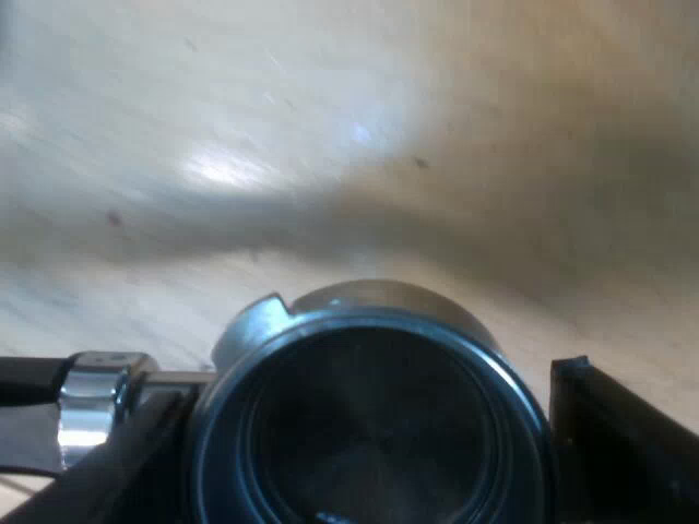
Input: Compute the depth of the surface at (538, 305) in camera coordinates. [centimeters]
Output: 21 centimeters.
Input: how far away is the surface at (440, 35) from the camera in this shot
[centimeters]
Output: 19 centimeters.
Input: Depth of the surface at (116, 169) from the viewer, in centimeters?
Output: 22 centimeters.
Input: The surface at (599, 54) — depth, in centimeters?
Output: 18 centimeters.
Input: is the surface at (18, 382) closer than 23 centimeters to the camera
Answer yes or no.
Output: Yes.
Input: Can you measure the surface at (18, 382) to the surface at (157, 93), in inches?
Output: 4 inches.
